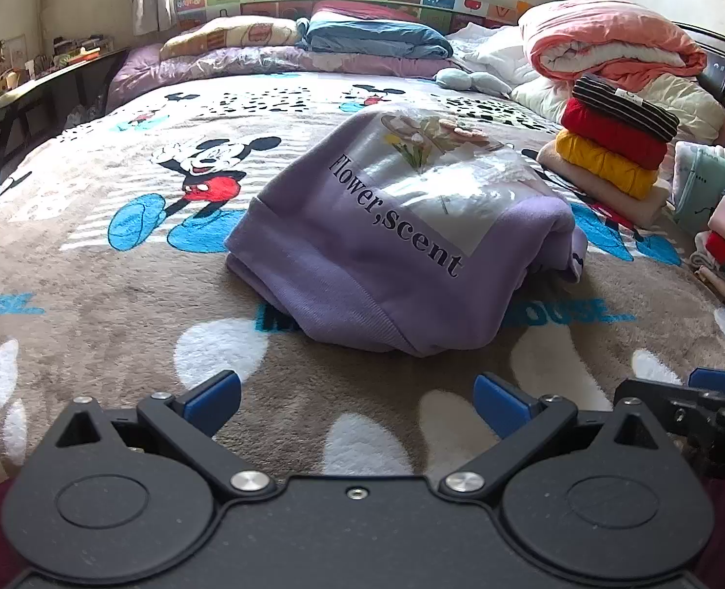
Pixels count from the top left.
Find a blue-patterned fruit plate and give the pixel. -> no blue-patterned fruit plate in view
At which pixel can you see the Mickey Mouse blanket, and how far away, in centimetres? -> (113, 279), 30.0 cm
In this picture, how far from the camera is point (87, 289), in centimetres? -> around 28.7 cm
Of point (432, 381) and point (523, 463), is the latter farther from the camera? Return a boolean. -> false
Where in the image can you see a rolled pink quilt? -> (610, 40)
